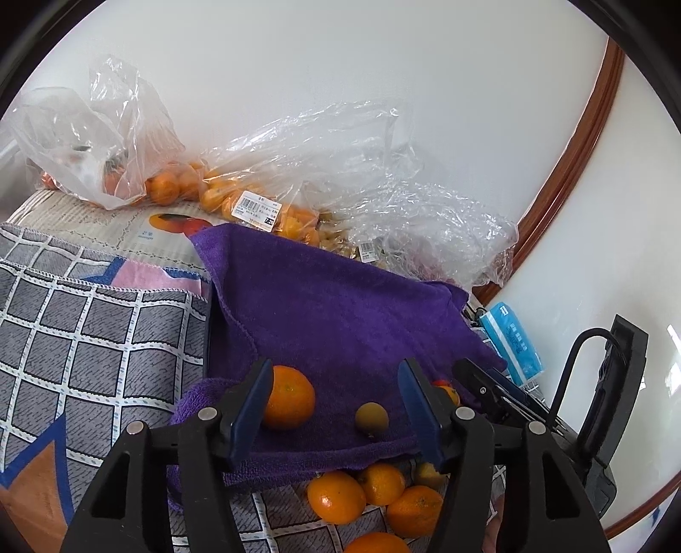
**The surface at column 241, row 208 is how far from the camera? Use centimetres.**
28.6 cm

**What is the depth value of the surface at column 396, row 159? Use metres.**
0.368 m

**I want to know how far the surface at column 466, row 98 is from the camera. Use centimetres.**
32.9 cm

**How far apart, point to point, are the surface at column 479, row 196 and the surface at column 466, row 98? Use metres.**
0.224 m

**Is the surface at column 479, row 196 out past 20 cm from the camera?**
yep

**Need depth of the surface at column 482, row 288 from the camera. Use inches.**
26.4 in

